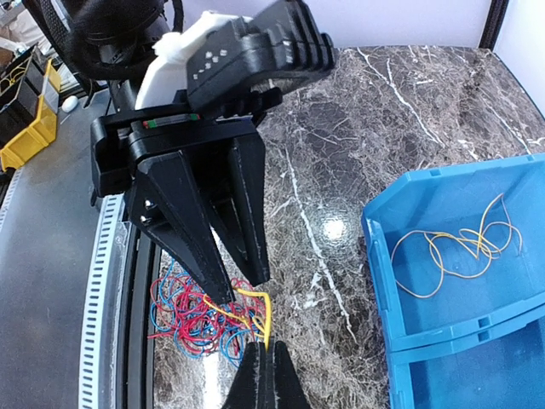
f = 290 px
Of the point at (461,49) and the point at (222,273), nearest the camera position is the point at (222,273).
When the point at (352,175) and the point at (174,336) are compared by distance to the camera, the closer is the point at (174,336).
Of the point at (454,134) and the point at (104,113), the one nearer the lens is the point at (454,134).
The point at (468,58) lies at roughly 47.3 centimetres from the camera.
